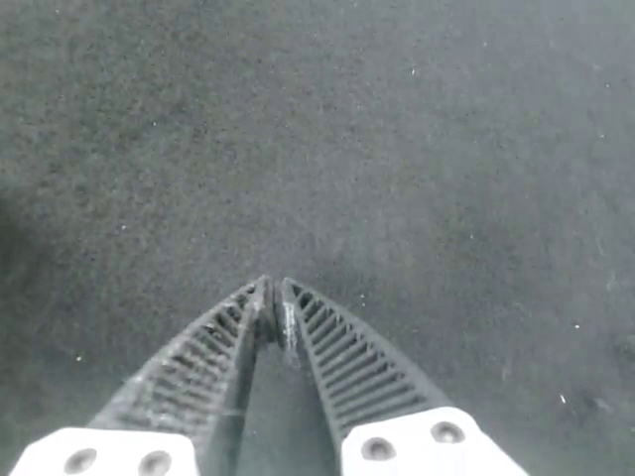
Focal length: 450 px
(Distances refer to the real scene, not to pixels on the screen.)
- For the log: distance between point (526,375) and point (28,293)? Round it.
- That's roughly 19 cm.
- What depth does the camera see point (91,130) at? Round it.
- That's 18 cm.
- How far from the camera would you say point (51,388) is? Round it.
- Maybe 15 cm.
- What is the distance between point (91,130) and point (538,104), measured point to point? Round it.
- 21 cm or so.
- Let me know the depth of point (538,104). Round it.
- About 23 cm.
- distance from camera to point (29,50)? Round it.
- Its depth is about 18 cm.
- Which one is more in the foreground, point (28,293) or point (526,375)?
- Point (28,293) is nearer.
- Quick one: depth of point (15,165)? Round it.
- It's 17 cm away.
